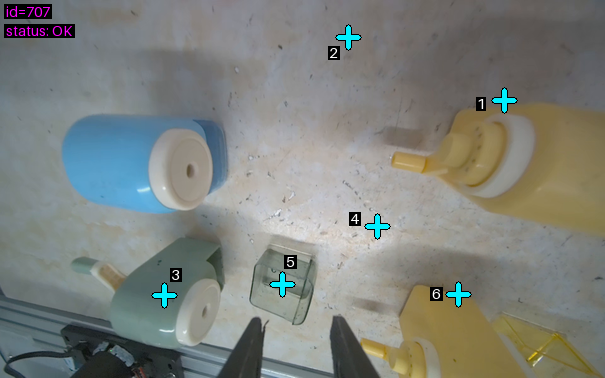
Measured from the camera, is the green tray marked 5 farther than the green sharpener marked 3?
Yes

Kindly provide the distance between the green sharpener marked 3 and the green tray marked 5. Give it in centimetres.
10.5 cm

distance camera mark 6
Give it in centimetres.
19.3 cm

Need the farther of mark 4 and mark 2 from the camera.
Mark 4

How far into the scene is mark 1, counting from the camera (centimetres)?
14.2 cm

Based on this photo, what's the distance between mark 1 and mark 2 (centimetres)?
11.2 cm

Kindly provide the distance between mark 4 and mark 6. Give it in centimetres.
9.6 cm

